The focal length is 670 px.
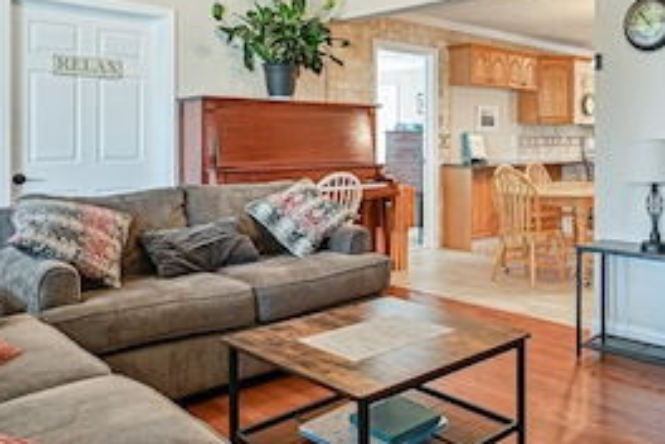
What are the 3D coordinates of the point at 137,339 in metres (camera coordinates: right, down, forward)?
(-0.72, 0.43, 2.93)

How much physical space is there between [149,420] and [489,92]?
20.0 ft

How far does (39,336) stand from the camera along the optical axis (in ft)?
8.21

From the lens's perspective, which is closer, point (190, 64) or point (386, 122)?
point (190, 64)

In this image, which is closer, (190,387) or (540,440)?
(540,440)

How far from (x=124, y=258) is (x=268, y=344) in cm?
138

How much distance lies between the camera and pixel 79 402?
1.91m

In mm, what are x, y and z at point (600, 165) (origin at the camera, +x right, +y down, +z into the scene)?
(1497, -313, 3473)

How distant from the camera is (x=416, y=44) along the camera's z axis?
6.37 metres

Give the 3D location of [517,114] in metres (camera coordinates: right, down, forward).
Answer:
(2.20, -1.26, 7.47)

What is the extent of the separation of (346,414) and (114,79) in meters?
3.36

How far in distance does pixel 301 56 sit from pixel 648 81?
2731 mm

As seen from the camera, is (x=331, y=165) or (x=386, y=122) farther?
(x=386, y=122)

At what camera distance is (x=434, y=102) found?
6.61m

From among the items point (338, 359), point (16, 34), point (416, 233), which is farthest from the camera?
point (416, 233)

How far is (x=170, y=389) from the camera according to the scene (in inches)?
119

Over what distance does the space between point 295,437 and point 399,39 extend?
449 centimetres

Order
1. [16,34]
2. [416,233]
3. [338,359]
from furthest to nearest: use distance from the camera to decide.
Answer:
[416,233] → [16,34] → [338,359]

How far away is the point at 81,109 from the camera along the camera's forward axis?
15.9 feet

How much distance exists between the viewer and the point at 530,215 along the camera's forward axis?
4806mm

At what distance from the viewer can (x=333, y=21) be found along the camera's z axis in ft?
17.1

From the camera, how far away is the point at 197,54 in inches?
203

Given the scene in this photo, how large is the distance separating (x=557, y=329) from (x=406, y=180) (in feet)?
12.5
